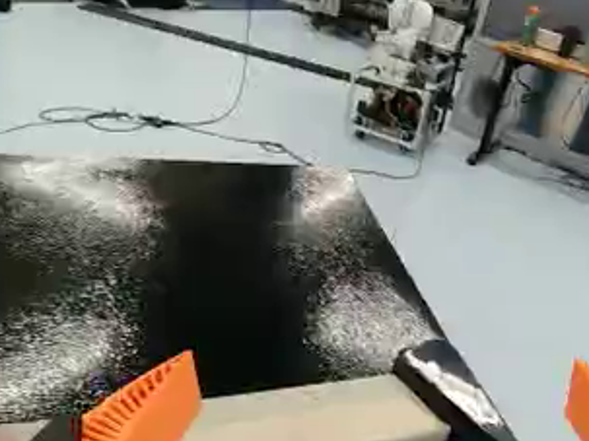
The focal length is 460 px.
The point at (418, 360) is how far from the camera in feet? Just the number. 1.0
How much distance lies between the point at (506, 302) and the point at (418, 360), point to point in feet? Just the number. 5.3
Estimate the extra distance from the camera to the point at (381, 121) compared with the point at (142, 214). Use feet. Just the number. 8.4
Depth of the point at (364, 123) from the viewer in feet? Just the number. 10.0
